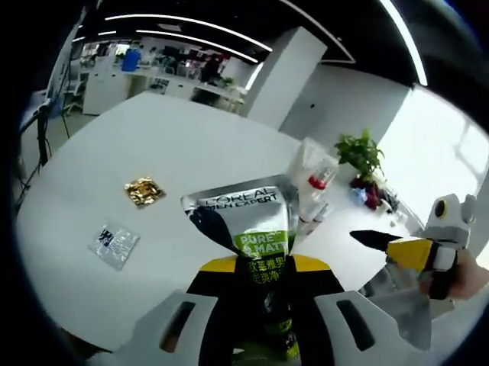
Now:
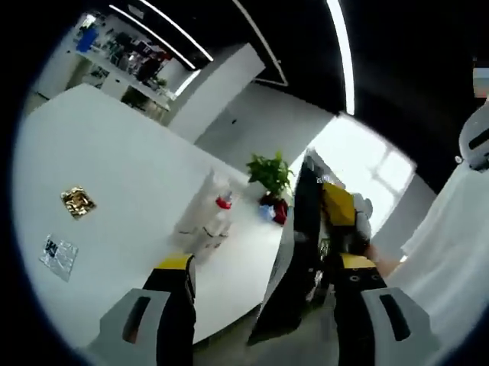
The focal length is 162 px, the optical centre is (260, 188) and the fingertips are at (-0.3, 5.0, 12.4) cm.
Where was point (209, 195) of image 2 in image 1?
[300, 175]
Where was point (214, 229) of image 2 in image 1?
[307, 214]
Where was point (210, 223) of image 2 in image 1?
[302, 206]
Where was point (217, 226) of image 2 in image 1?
[310, 210]
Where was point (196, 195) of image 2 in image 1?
[283, 176]
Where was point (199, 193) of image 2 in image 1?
[286, 173]
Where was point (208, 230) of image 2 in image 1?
[301, 214]
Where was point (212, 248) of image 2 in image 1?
[304, 236]
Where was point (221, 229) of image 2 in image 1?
[316, 213]
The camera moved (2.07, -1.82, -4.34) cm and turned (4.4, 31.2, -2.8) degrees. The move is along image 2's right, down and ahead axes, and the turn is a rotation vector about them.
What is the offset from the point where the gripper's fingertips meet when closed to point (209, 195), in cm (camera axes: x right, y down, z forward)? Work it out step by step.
Match in image 1: (300, 175)
Lens distortion: small
Without the rotation = (300, 175) rotated by (-4.4, -31.2, 2.8) degrees = (210, 187)
Parallax in y = 187 - 195 = -8 px, too small to triangulate
Estimated depth ≈ 29.0 cm
Right of the camera ≈ -9.5 cm
Down from the camera ≈ 1.4 cm
Offset = (right, down, depth) - fingertips = (-9.5, 1.4, 29.0) - (-0.3, 5.0, 12.4) = (-9.2, -3.6, 16.6) cm
Would closing now pinch that exact spot? no
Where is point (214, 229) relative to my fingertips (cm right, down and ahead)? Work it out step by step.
Match in image 1: (307, 214)
Lens distortion: small
Without the rotation = (307, 214) rotated by (-4.4, -31.2, 2.8) degrees = (215, 227)
Parallax in y = 227 - 229 = -2 px, too small to triangulate
Estimated depth ≈ 28.3 cm
Right of the camera ≈ -8.6 cm
Down from the camera ≈ 7.7 cm
Offset = (right, down, depth) - fingertips = (-8.6, 7.7, 28.3) - (-0.3, 5.0, 12.4) = (-8.3, 2.7, 15.9) cm
Would closing now pinch that exact spot? no
